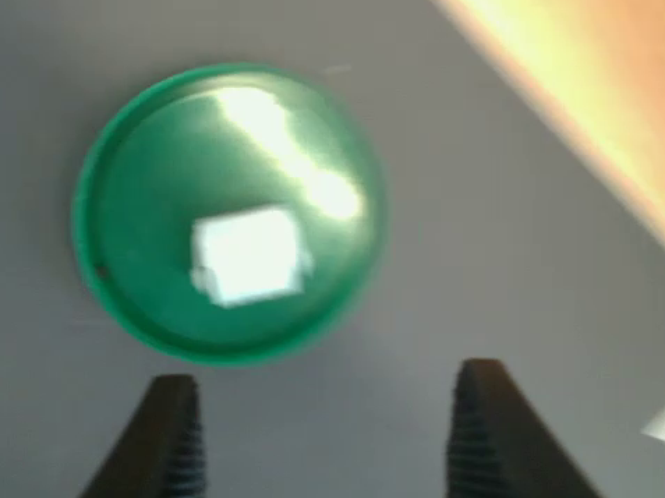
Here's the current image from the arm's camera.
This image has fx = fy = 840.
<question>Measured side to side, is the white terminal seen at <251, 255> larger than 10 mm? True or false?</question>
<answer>true</answer>
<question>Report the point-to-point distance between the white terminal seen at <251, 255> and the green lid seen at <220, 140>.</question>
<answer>approx. 35 mm</answer>
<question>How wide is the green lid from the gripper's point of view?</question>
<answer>approx. 91 mm</answer>
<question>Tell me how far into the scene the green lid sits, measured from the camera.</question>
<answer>approx. 250 mm</answer>
